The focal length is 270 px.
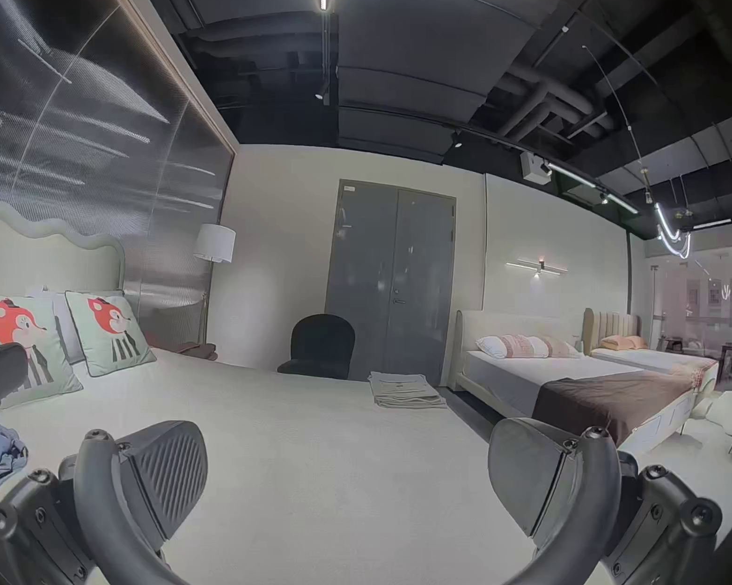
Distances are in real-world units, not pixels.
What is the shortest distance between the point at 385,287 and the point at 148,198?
8.080 feet

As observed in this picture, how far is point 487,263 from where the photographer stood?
307.5 cm

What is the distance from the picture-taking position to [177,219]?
192.1 cm

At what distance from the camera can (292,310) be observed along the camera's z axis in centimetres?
280.4

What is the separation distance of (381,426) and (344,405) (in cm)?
20.6

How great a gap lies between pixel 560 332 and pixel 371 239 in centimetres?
276.6

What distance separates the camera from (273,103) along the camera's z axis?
112.69 inches

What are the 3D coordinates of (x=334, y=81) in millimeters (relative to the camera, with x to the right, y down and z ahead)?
(-243, -1853, 1840)

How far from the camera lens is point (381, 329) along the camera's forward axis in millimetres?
2944

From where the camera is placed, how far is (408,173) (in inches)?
119.20

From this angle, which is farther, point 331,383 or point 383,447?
point 331,383

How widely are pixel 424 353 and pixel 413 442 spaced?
234.5 cm

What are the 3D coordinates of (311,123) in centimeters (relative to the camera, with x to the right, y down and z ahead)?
(-67.2, -216.3, 290.0)

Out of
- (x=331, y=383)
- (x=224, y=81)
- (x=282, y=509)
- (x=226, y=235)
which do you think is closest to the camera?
(x=282, y=509)

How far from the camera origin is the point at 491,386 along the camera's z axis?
210.9 cm

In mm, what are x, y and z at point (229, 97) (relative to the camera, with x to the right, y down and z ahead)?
(-1918, -2820, 2807)

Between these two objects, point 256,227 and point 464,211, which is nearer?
point 256,227

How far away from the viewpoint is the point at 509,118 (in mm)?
2636

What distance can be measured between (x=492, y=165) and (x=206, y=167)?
357.1 centimetres

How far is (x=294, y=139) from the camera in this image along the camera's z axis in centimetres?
287.7

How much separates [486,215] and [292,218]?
2390 millimetres

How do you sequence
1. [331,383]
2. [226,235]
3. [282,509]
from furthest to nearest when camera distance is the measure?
[226,235] > [331,383] > [282,509]
